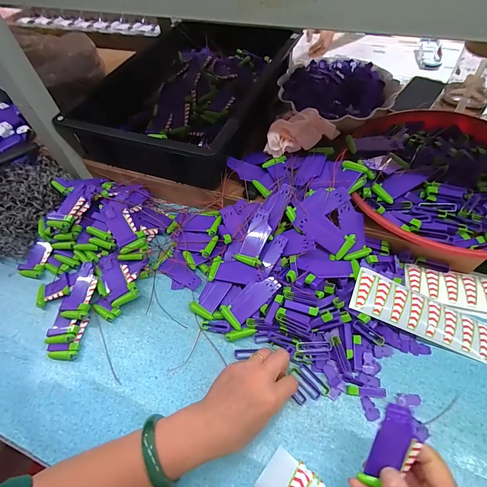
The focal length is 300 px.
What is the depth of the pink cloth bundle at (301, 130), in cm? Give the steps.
Edge pixels: (263, 150), (337, 128)
Real span ≈ 12.6 cm
Apparent span = √((337 - 263)² + (150 - 128)²) = 77 px
Depth = focal length × real span / apparent span = 300 × 12.6 / 77 = 49.1 cm
